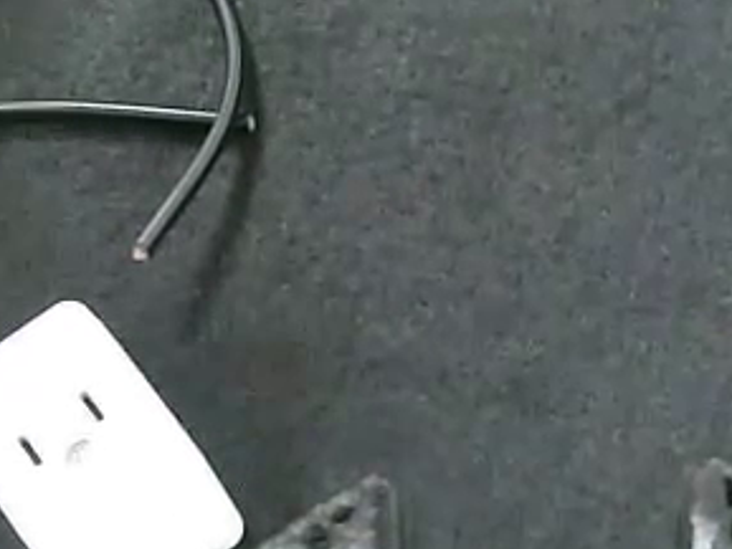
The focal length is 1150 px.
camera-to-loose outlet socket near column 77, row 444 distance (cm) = 19.2
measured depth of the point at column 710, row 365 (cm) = 20.0
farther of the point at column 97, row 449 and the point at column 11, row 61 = point at column 11, row 61
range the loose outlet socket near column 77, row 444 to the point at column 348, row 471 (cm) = 4.5
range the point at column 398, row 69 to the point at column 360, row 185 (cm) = 2.6
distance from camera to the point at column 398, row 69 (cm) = 23.0
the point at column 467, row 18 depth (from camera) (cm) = 23.2
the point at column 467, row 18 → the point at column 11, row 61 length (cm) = 9.1
